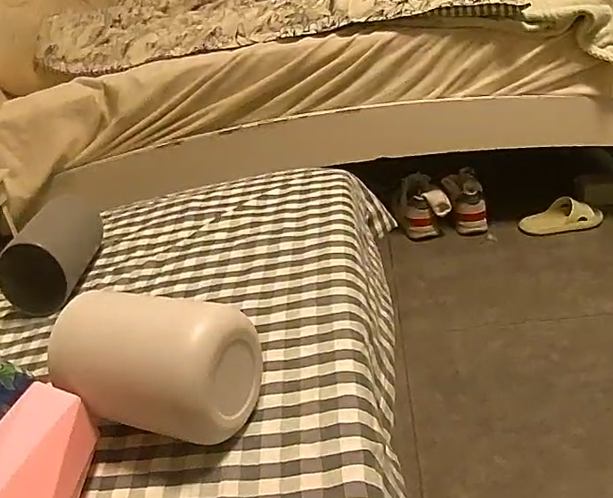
Who's closer to the camera, the spot at 406,331 or the grey cup seen at 44,261? grey cup seen at 44,261
Who's closer to the camera, the spot at 514,206 or the spot at 323,119? spot at 323,119
Who's closer to the camera, the bed seen at 354,80 or the spot at 412,442? spot at 412,442
